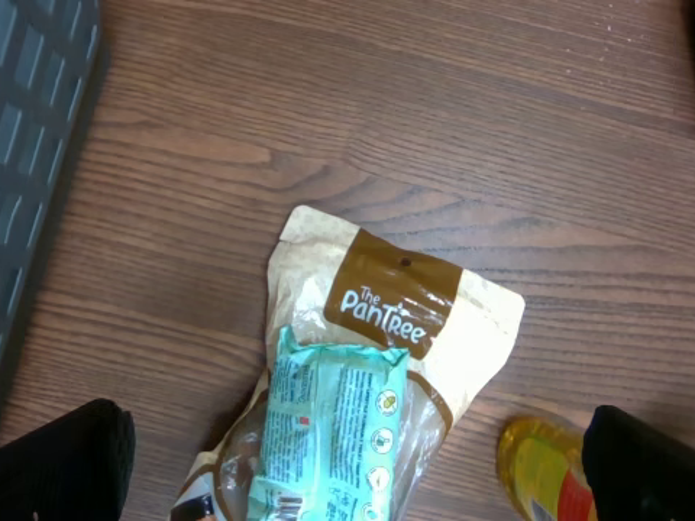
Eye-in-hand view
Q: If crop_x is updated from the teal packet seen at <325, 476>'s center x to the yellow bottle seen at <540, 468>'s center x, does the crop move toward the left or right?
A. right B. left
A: A
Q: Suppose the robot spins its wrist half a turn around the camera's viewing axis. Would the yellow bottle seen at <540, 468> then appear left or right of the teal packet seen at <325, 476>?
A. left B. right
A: A
